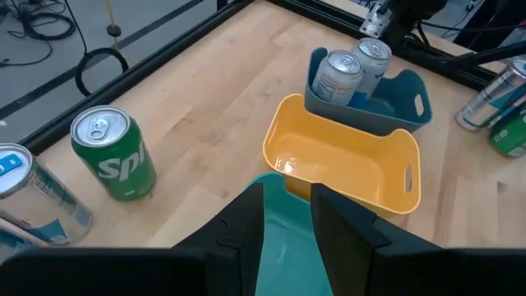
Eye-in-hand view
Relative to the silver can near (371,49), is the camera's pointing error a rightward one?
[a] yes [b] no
[b]

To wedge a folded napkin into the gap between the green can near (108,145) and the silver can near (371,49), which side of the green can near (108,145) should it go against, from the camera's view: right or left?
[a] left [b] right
[b]

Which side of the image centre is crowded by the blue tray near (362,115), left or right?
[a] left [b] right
[b]

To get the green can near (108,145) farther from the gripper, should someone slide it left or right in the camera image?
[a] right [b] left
[b]

